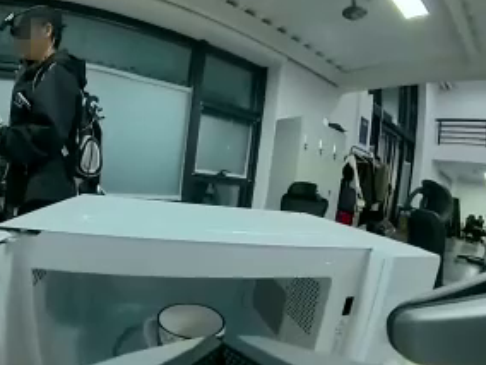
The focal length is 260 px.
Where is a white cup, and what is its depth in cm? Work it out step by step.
Position in the image: (180, 323)
Edges: (158, 326), (223, 317)
Size in pixels = √((223 − 158)² + (326 − 317)²) = 66 px
Physical size ≈ 7.5 cm
Depth = focal length × physical size ÷ size in pixels = 260 × 7.5 ÷ 66 = 29.5 cm
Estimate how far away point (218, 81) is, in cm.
279.9
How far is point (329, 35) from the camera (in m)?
2.458
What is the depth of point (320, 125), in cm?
268.7
